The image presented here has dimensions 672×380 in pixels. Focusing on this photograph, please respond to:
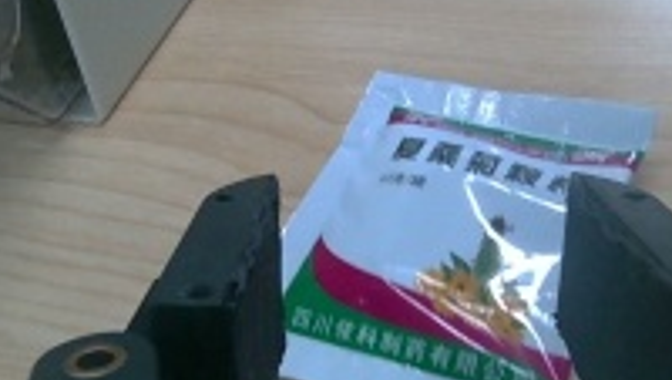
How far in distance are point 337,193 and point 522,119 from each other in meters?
0.05

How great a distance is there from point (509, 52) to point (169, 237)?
101 mm

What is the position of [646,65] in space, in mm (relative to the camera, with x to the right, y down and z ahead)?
(79, -32, 182)

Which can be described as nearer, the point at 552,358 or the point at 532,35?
the point at 552,358

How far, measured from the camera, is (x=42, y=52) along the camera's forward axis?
7.68 inches

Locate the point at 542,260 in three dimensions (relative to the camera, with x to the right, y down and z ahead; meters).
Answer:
(0.041, 0.014, 0.143)

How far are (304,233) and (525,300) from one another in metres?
0.05

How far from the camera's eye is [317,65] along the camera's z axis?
0.21 m

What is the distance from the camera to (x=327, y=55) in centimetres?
21.0

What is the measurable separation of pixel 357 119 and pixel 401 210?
0.04 meters

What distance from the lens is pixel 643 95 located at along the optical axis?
0.578ft

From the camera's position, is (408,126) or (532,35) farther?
(532,35)

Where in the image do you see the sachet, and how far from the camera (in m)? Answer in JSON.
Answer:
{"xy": [468, 277], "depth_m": 0.143}

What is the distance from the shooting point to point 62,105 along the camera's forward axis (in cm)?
20.6

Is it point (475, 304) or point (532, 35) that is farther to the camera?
point (532, 35)

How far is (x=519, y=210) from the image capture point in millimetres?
150

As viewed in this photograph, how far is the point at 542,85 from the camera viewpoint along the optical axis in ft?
0.61

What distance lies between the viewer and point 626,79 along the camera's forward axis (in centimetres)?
18.0
